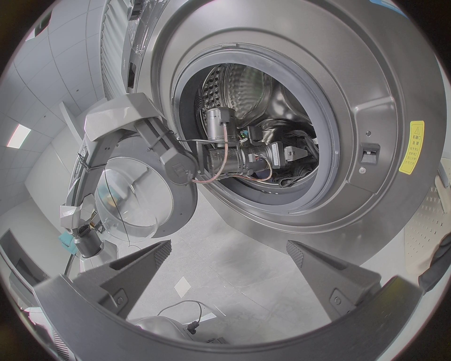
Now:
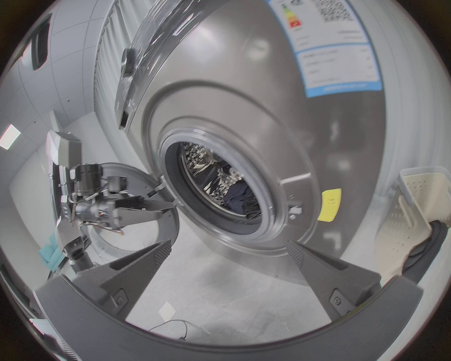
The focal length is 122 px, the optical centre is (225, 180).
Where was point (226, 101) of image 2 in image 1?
[272, 0]
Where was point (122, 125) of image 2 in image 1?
[129, 85]
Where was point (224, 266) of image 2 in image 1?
[245, 244]
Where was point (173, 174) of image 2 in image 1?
[188, 131]
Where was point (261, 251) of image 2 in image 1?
[296, 227]
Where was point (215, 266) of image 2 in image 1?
[235, 244]
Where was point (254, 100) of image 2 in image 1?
out of view
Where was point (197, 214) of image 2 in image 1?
[219, 182]
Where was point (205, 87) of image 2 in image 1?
out of view
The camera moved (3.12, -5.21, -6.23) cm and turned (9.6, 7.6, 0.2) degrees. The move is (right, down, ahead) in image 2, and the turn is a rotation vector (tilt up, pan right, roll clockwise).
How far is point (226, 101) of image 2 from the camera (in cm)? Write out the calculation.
Same point in image 1: (272, 0)
Lens distortion: too large to triangulate
Depth by eye ≈ 12.0 cm
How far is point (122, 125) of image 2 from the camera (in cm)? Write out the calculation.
Same point in image 1: (129, 85)
Lens distortion: too large to triangulate
Depth by eye ≈ 30.3 cm
